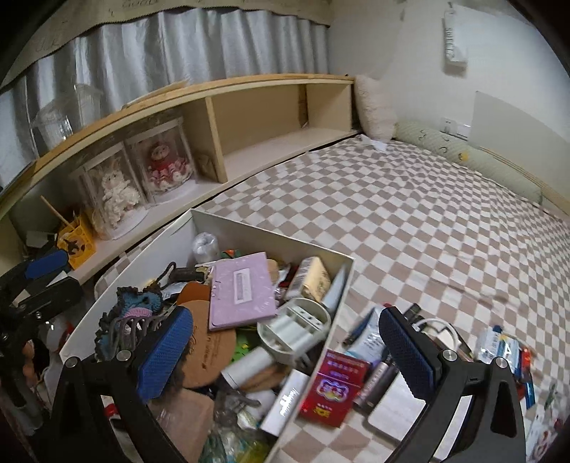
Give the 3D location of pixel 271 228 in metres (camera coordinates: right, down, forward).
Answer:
(-0.031, -0.036, 0.453)

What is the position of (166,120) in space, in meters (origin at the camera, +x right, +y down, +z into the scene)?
(-0.293, -0.304, 0.413)

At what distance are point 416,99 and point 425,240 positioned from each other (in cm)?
93.6

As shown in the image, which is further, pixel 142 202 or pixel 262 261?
pixel 142 202

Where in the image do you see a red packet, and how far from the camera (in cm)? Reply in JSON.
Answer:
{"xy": [331, 388], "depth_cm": 20.4}

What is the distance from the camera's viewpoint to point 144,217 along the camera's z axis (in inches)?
18.54

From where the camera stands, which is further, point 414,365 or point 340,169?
point 340,169

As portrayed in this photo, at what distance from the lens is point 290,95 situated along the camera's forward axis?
0.868 meters

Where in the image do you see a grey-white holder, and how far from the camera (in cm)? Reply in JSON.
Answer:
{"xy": [296, 328], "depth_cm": 18.0}

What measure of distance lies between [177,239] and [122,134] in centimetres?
35.4

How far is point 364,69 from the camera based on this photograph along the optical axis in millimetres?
902

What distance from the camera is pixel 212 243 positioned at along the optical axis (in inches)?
11.93

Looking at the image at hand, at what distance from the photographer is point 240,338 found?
190 mm

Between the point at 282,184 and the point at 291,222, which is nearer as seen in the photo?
the point at 291,222

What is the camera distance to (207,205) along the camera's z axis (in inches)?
20.14

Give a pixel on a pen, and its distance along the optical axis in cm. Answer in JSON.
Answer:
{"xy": [360, 328], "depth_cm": 27.9}

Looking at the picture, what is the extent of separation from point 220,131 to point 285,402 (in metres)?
0.828

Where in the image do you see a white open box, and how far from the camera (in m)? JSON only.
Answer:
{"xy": [249, 228], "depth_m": 0.286}

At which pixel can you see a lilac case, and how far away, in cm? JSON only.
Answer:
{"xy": [242, 289], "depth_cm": 21.4}

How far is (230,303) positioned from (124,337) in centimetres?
11.0

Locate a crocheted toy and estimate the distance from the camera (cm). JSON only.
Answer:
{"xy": [139, 303], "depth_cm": 21.1}

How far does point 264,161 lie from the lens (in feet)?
2.150

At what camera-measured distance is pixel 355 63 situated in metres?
0.908
